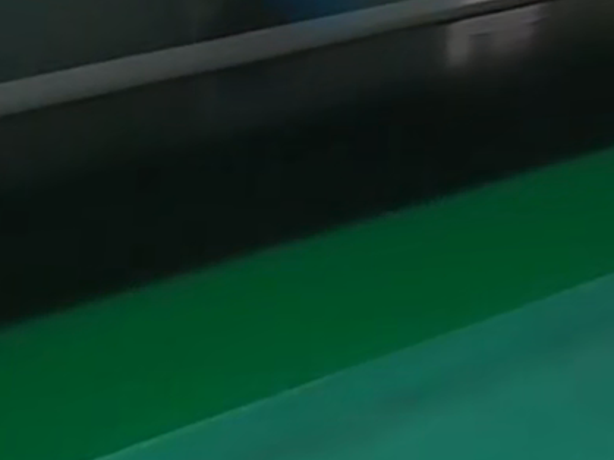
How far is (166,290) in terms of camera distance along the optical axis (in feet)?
2.169

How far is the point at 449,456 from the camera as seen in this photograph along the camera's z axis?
0.536m

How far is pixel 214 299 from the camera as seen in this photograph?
0.663 meters

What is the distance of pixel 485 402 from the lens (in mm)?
563

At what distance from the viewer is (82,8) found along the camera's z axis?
4.627ft

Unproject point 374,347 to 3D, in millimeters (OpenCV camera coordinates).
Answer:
(46, 79, 637)

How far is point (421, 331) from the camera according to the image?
633mm

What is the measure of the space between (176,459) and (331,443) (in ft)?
0.292

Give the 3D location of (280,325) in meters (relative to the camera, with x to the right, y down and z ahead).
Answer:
(-0.018, 0.066, 0.657)

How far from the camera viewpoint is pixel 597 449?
528 millimetres

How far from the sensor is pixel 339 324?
651 mm

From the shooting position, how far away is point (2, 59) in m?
1.347

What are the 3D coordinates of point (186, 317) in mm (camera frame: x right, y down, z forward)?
(-82, 59, 657)
